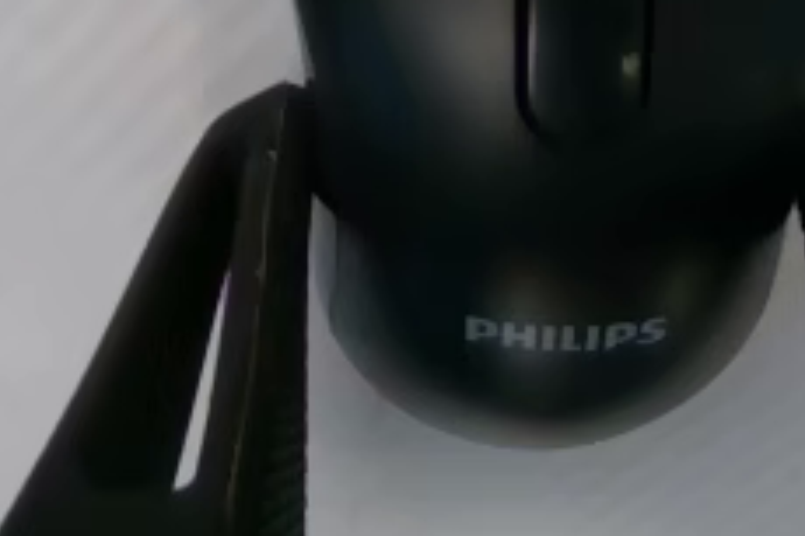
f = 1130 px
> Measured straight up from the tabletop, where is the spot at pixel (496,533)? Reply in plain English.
Its height is 0 centimetres.
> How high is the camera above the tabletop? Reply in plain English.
The camera is at 13 centimetres.
